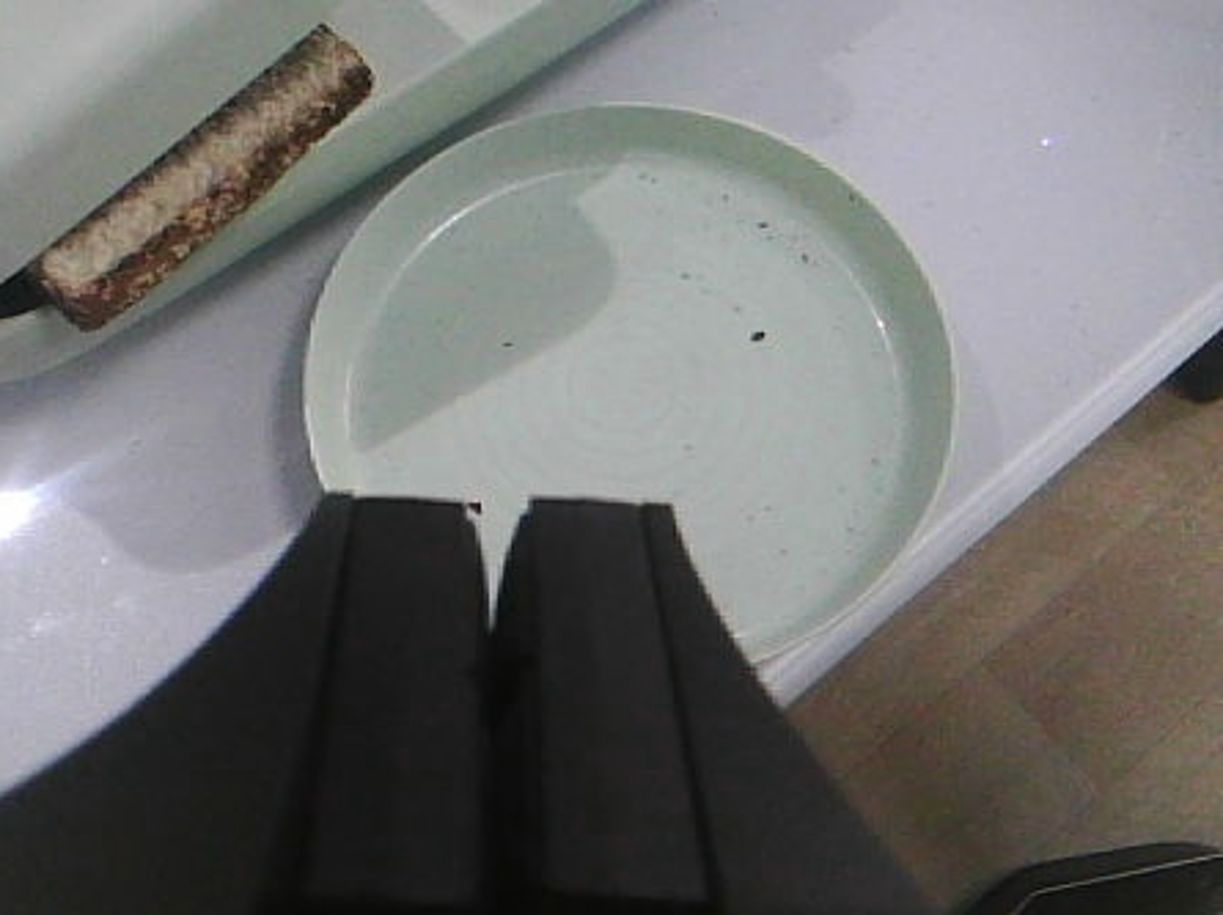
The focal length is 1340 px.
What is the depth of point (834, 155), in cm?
44.2
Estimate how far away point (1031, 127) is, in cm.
44.2
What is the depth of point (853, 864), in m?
0.074
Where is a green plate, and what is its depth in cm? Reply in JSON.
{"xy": [636, 339], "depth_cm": 40.6}
